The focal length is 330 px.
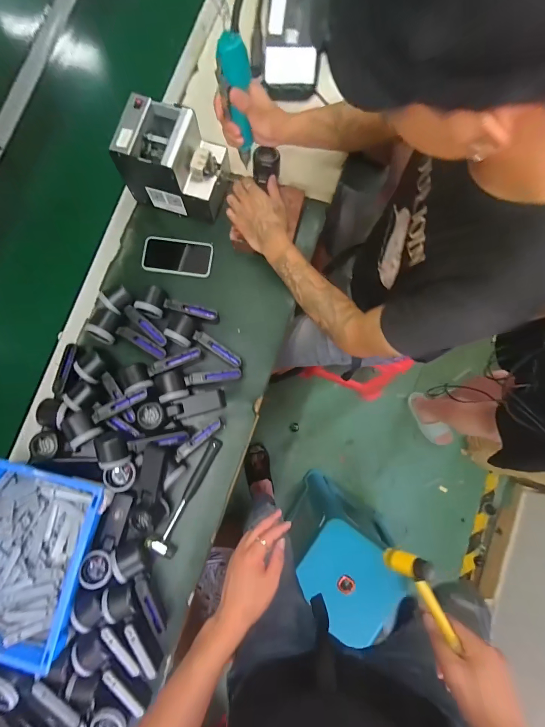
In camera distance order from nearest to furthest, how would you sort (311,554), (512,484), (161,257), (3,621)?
(3,621) < (311,554) < (161,257) < (512,484)

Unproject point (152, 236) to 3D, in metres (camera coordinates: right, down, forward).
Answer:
(-0.258, -0.270, 0.725)

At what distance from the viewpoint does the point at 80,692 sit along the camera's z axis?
0.53 metres

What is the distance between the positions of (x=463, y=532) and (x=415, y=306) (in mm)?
1234

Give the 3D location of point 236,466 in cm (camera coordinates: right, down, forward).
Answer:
(-7.5, 21.1, 66.6)

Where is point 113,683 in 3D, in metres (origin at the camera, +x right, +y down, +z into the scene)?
(-0.269, 0.542, 0.536)

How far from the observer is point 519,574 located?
45.29 inches

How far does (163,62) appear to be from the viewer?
1.18m

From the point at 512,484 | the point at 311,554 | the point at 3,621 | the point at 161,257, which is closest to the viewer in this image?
the point at 3,621

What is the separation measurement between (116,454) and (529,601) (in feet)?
4.58

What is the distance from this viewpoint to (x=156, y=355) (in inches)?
25.75

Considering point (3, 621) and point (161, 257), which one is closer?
point (3, 621)

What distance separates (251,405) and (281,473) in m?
0.78

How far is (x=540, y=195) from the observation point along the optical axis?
1.191ft

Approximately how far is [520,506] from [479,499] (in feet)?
0.42

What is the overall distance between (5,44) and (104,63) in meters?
0.27

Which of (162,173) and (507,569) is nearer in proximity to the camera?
(162,173)

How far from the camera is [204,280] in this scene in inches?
27.94

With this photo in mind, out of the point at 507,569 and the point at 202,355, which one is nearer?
the point at 202,355

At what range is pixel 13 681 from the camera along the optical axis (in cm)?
50.8

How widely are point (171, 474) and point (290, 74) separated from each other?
0.58 meters

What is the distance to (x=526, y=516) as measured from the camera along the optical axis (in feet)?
3.92

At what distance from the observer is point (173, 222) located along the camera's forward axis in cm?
73.0
